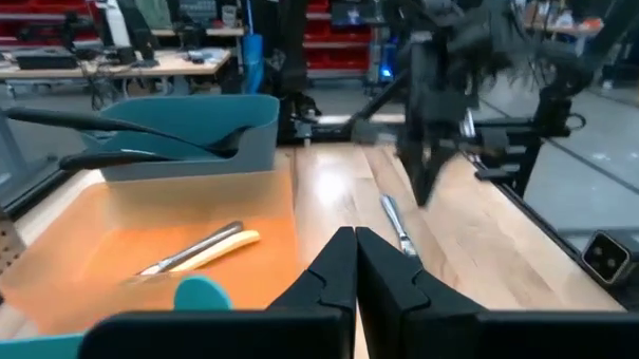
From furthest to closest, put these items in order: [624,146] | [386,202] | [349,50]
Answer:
1. [349,50]
2. [624,146]
3. [386,202]

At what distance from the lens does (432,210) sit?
0.501 meters

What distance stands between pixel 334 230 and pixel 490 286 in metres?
0.197

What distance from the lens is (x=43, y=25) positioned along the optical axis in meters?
2.489

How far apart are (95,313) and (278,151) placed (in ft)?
1.476

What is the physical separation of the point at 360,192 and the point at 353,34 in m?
4.072

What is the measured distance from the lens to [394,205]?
513 millimetres

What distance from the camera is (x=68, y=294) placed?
11.12 inches

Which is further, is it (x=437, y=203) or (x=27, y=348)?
(x=437, y=203)

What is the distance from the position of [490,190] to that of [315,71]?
4046mm

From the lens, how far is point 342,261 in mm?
79

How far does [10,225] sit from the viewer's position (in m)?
0.377

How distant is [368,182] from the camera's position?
58.4 cm

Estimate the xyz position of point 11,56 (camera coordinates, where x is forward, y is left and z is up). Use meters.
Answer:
(2.141, 1.912, 0.762)

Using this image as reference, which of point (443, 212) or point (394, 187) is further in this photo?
point (394, 187)

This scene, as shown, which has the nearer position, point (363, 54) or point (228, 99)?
point (228, 99)

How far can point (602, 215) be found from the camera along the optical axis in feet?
6.668

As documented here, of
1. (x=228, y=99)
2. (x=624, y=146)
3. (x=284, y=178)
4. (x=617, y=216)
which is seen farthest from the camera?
(x=624, y=146)

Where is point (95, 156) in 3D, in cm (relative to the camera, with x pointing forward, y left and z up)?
(43.8, 28.6, 2.9)

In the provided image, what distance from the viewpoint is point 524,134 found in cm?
75.7

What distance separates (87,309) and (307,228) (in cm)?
25.6

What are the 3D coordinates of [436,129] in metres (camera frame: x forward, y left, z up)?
(0.381, -0.131, 0.056)

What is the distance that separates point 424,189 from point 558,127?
570mm
